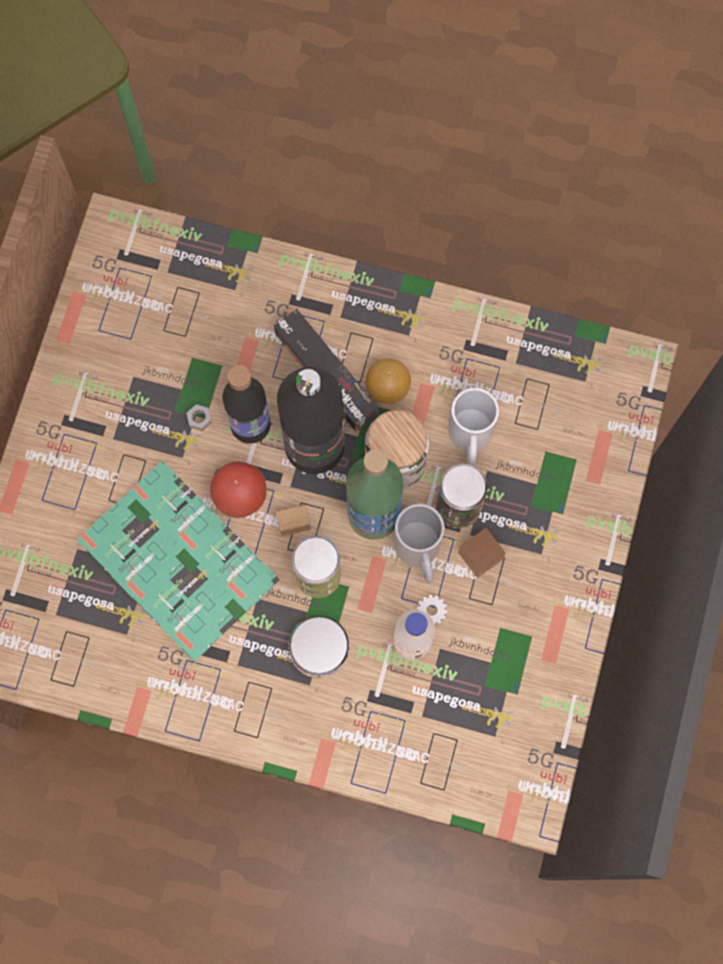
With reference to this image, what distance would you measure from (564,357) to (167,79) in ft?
4.617

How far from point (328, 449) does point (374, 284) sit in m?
0.318

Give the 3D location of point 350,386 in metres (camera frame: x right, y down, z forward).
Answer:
(-0.016, -0.138, 2.321)

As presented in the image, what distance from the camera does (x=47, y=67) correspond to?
2889 mm

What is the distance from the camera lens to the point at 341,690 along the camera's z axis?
225.4 centimetres

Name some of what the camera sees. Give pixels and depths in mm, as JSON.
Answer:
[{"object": "nut", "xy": [199, 425], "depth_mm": 2331}, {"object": "can", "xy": [319, 647], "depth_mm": 2234}]

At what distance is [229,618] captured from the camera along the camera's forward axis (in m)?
2.269

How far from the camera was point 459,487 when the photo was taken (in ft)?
7.219

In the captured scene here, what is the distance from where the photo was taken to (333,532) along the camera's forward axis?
2309mm

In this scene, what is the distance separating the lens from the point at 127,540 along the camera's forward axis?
90.38 inches

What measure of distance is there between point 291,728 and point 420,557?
29.9 cm

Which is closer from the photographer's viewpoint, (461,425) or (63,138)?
(461,425)

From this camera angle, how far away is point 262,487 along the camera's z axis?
2.266m

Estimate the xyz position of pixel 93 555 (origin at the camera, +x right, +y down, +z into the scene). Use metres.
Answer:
(-0.383, 0.106, 2.290)

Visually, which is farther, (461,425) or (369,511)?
(461,425)

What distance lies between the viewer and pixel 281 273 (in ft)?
7.894

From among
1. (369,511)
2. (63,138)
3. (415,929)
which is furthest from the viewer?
(63,138)

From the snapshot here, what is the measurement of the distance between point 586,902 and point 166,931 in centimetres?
78.3
